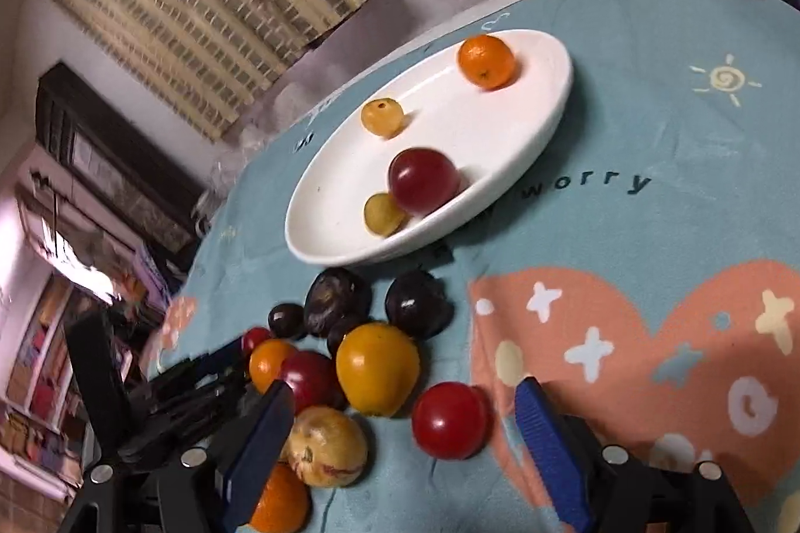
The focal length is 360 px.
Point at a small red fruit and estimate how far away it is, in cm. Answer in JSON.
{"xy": [450, 420], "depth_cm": 12.2}
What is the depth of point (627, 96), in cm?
15.6
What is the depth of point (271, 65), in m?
0.861
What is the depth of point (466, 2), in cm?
73.9
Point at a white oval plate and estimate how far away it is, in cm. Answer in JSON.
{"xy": [330, 236], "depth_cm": 27.3}
